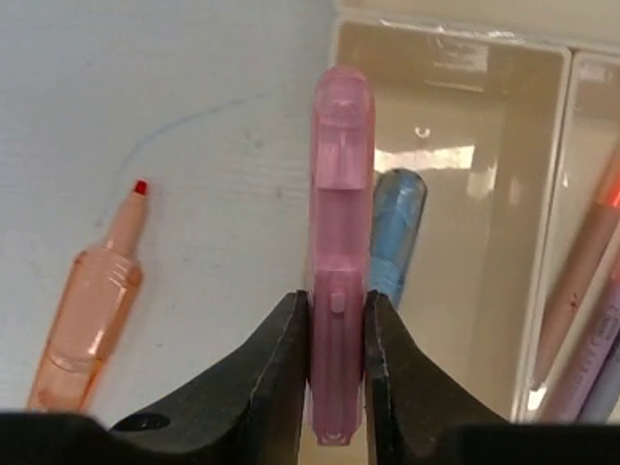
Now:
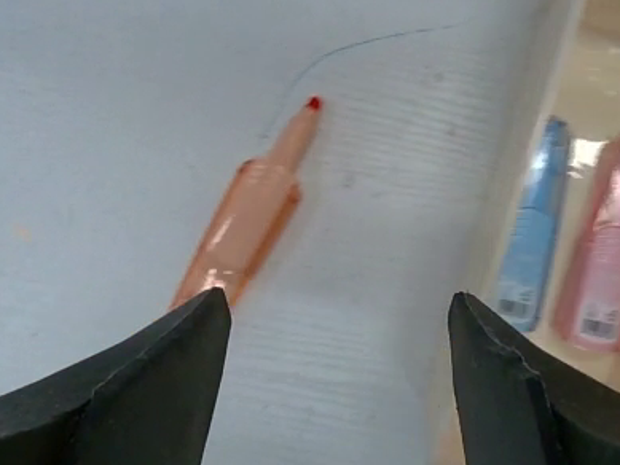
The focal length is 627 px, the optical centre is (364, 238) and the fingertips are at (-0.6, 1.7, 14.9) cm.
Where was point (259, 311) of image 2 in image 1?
[117, 394]
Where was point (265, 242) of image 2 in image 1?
[112, 327]
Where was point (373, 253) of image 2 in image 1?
[221, 321]
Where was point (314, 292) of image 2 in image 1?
[169, 367]
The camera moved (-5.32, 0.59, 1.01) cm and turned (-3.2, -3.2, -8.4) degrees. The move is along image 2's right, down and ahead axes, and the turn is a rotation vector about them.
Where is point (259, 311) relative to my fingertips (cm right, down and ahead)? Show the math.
Match in image 1: (117, 394)
Lens distortion: small
Corrected for the turn = (117, 394) rotated by (3.2, 3.2, 8.4) degrees = (142, 321)
Parallax in x = 142 − 259 = -117 px
Pixels from centre = 142 − 364 = -222 px
Depth = (focal length × move right − pixels from centre × move ahead) / parallax = (627 × (-5.32) − (-222) × 1.01) / (-117) = (-3335.64 − (-224.22)) / (-117) = -3111.42 / (-117) = 26.6 cm
Right of the camera = (x − centre x) × depth / focal length = (259 − 364) × 26.6 / 627 = -4.5 cm
Down from the camera = (y − centre y) × depth / focal length = (311 − 238) × 26.6 / 627 = 3.1 cm
From the fingertips = (right, down, depth) − fingertips = (-4.5, 3.1, 26.6) − (-0.6, 1.7, 14.9) = (-3.9, 1.4, 11.7) cm
Between the fingers? no
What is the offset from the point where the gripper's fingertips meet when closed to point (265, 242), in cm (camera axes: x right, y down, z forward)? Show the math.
Match in image 1: (112, 327)
Lens distortion: small
Corrected for the turn = (112, 327) rotated by (3.2, 3.2, 8.4) degrees = (145, 256)
Parallax in x = 145 − 265 = -120 px
Pixels from centre = 145 − 364 = -219 px
Depth = (focal length × move right − pixels from centre × move ahead) / parallax = (627 × (-5.32) − (-219) × 1.01) / (-120) = (-3335.64 − (-221.19)) / (-120) = -3114.45 / (-120) = 26.0 cm
Right of the camera = (x − centre x) × depth / focal length = (265 − 364) × 26.0 / 627 = -4.1 cm
Down from the camera = (y − centre y) × depth / focal length = (242 − 238) × 26.0 / 627 = 0.2 cm
From the fingertips = (right, down, depth) − fingertips = (-4.1, 0.2, 26.0) − (-0.6, 1.7, 14.9) = (-3.5, -1.5, 11.1) cm
Between the fingers? no
